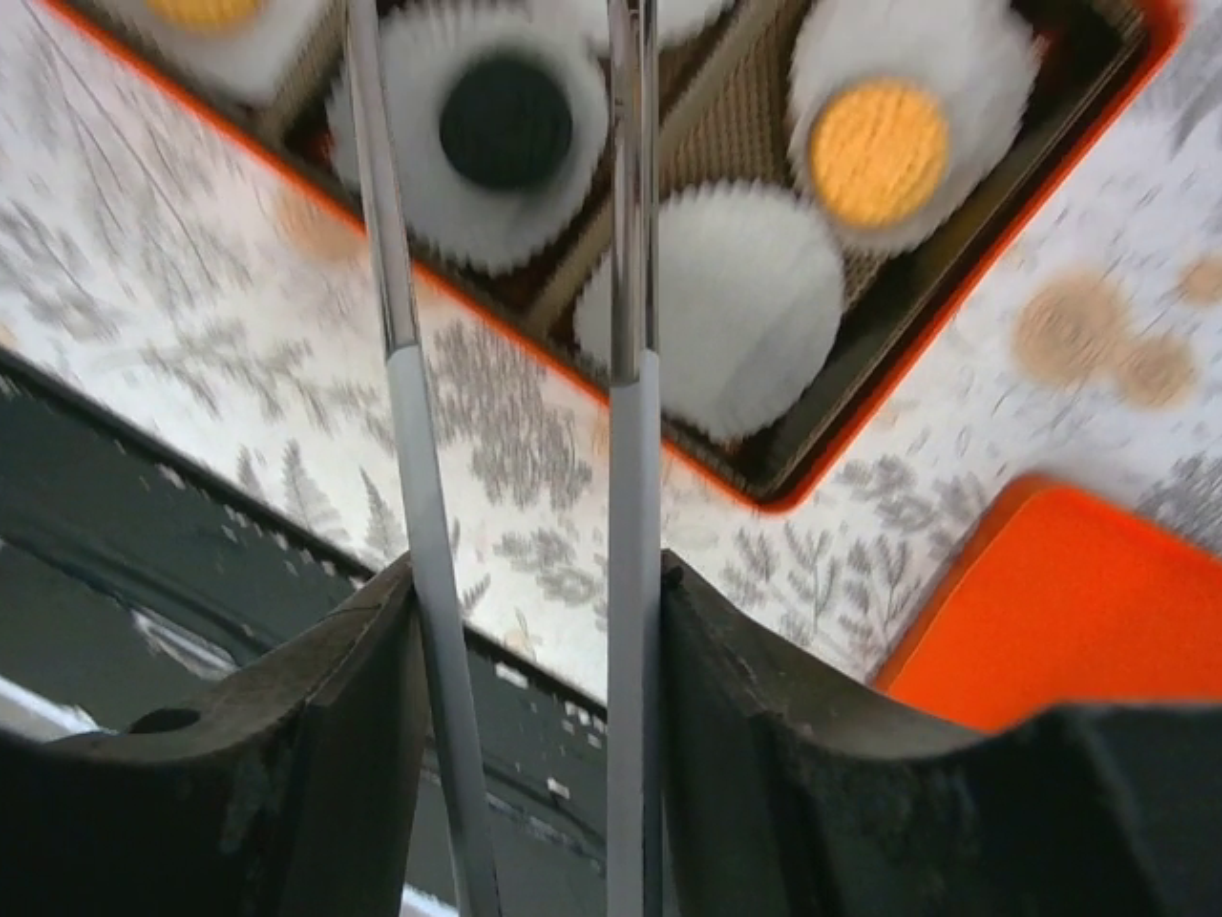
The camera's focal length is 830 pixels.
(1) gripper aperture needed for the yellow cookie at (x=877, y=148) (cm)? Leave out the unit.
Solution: 4.9
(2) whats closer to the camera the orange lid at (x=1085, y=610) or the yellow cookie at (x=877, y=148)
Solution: yellow cookie
